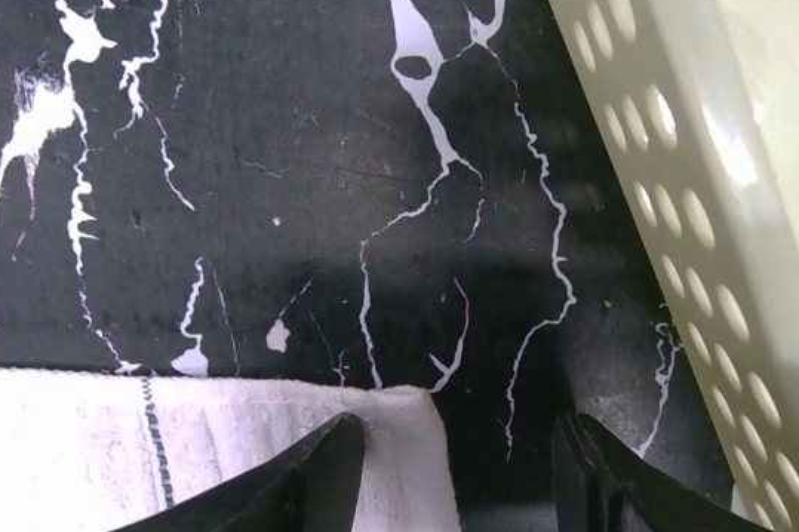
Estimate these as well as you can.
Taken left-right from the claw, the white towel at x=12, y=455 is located 0.105 m to the left.
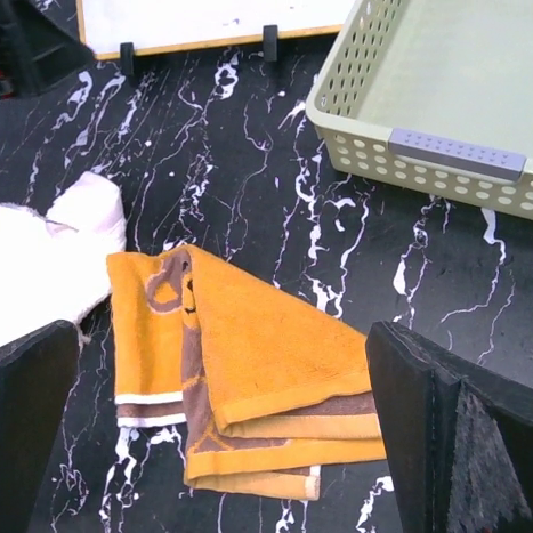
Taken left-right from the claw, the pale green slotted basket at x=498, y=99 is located 0.211 m to the right.
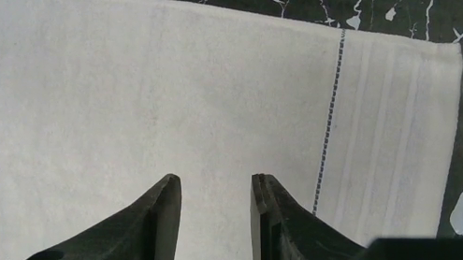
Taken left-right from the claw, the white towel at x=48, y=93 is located 0.149 m to the left.
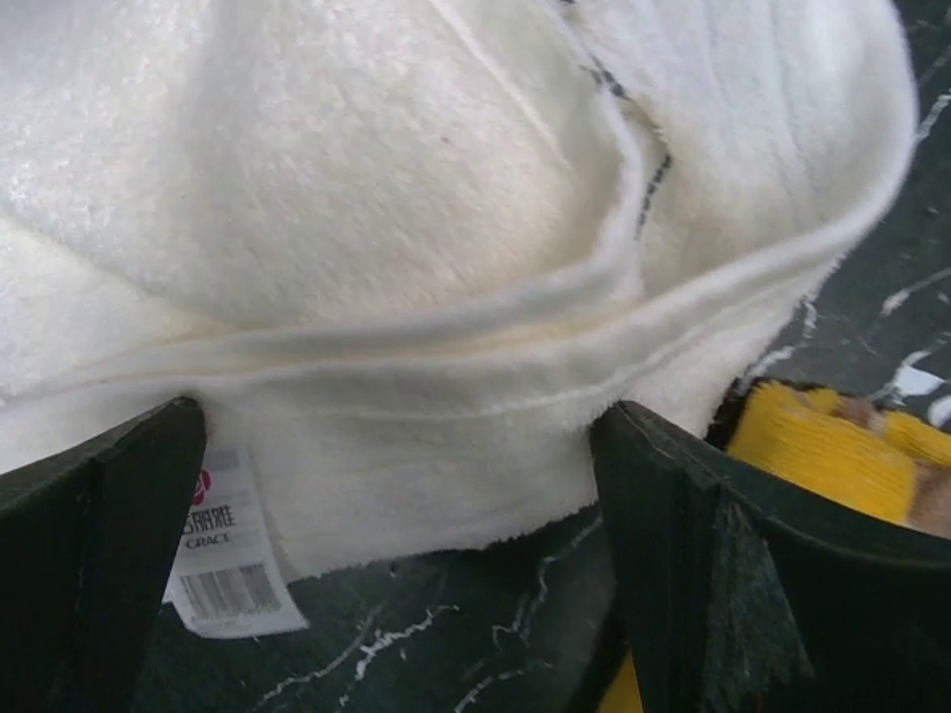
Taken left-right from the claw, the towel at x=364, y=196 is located 0.005 m to the left.
